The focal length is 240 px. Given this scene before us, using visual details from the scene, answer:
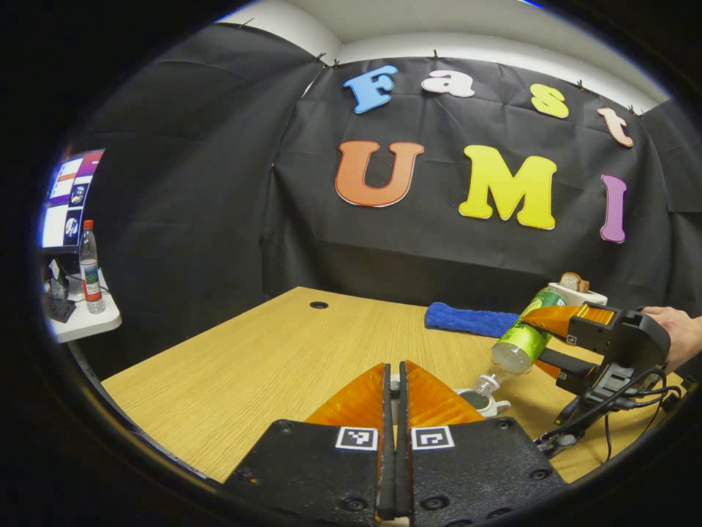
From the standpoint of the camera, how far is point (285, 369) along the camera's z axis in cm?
32.1

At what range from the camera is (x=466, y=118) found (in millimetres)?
621

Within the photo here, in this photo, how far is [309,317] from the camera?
551mm

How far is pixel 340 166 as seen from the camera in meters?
0.789

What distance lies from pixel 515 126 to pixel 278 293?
1.153 metres

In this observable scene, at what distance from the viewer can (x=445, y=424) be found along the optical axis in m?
0.067

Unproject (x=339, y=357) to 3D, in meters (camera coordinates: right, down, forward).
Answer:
(-0.025, 0.184, 0.376)

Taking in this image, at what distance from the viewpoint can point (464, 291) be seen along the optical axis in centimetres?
64.8

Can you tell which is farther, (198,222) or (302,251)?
(302,251)

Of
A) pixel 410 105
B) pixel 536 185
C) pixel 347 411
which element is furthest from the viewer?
pixel 410 105

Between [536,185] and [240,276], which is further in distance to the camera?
[240,276]

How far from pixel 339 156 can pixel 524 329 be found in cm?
84.1

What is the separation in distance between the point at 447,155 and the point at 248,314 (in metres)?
0.800

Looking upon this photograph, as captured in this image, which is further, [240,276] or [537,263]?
[240,276]

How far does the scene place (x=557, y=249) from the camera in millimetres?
522

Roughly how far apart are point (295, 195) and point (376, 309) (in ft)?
1.785

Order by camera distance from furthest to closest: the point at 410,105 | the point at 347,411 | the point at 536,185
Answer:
the point at 410,105
the point at 536,185
the point at 347,411

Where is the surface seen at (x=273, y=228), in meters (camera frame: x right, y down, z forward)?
(-0.298, -0.151, 0.850)

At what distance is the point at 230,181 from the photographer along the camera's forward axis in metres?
0.692

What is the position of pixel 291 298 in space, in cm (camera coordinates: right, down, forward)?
(-18.2, 11.8, 68.0)

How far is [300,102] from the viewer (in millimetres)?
809

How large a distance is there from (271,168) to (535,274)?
41.07 inches

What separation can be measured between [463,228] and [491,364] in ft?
1.518
